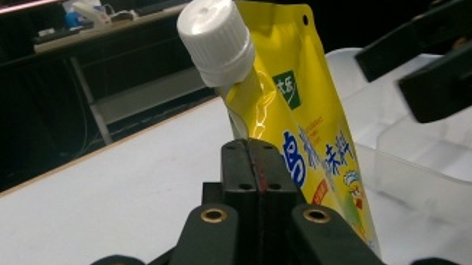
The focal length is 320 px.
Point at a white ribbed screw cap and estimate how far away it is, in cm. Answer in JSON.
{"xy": [212, 29], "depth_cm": 10.6}
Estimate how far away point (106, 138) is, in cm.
170.5
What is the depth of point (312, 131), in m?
0.17
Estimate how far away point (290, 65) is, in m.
0.17
